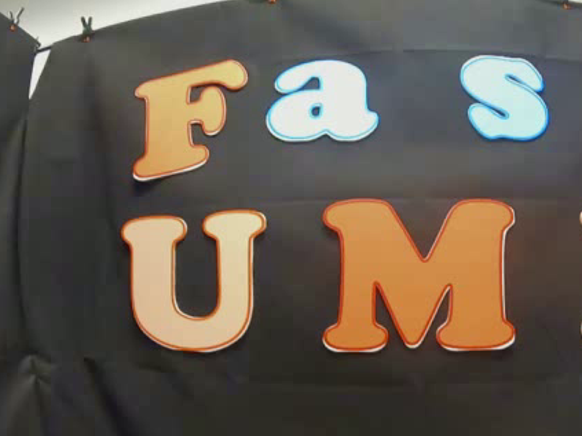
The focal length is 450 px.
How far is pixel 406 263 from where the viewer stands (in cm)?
73.9

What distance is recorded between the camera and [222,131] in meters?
0.887

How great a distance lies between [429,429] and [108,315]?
0.701 meters

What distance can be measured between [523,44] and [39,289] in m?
1.244

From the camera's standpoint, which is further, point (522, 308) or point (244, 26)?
point (244, 26)

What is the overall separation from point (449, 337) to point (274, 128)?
1.814 feet

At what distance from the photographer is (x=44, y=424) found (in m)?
0.788

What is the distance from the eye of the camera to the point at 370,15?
0.887 metres

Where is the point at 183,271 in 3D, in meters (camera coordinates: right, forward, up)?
(-0.209, 0.833, -0.116)

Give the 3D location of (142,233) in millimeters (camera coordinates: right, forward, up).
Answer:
(-303, 864, -30)

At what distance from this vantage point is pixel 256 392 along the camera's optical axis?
75.4cm

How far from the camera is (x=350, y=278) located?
756 millimetres

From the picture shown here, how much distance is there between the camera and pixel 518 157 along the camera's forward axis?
0.737 meters

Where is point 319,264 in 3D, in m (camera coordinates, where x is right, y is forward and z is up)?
(0.052, 0.777, -0.094)

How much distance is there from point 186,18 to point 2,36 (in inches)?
21.00

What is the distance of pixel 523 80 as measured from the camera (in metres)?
0.771

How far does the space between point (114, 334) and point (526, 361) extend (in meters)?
0.817

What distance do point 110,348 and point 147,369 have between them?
4.10 inches

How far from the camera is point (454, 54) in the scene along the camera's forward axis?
816 mm

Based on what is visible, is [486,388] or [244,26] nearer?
[486,388]
